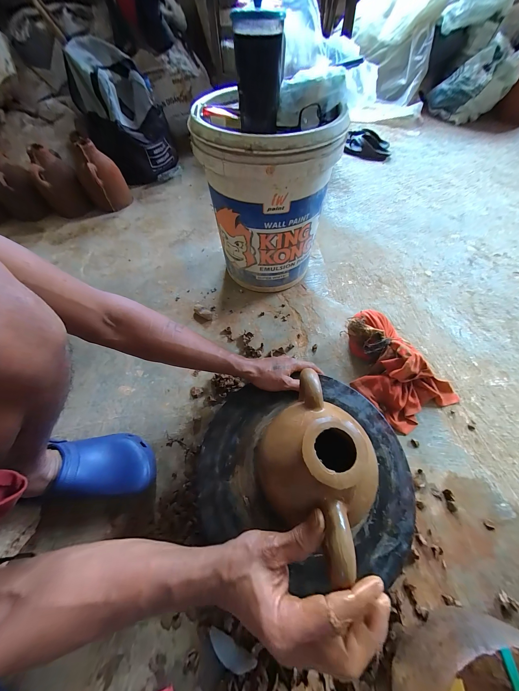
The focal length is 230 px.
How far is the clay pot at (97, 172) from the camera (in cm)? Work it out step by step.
Edges: (73, 132), (120, 210)
Real size ≈ 34.2 cm
Apparent size = √((120 - 73)² + (210 - 132)²) = 91 px
Distance = focal length · real size / apparent size = 230 · 34.2 / 91 = 86.4 cm
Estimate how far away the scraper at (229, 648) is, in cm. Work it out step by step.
Edges: (209, 630), (255, 668)
Real size ≈ 8.4 cm
Apparent size = √((255 - 209)² + (668 - 630)²) = 60 px
Distance = focal length · real size / apparent size = 230 · 8.4 / 60 = 32.2 cm
